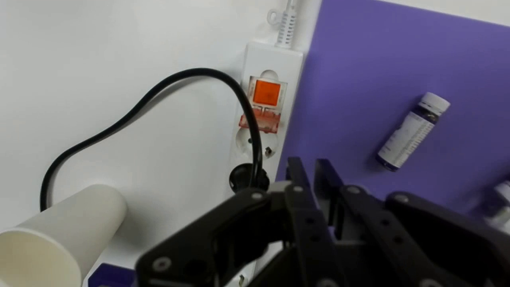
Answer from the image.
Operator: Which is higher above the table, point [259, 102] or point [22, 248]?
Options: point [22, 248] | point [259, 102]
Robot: point [22, 248]
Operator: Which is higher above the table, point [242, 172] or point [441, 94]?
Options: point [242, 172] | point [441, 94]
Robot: point [242, 172]
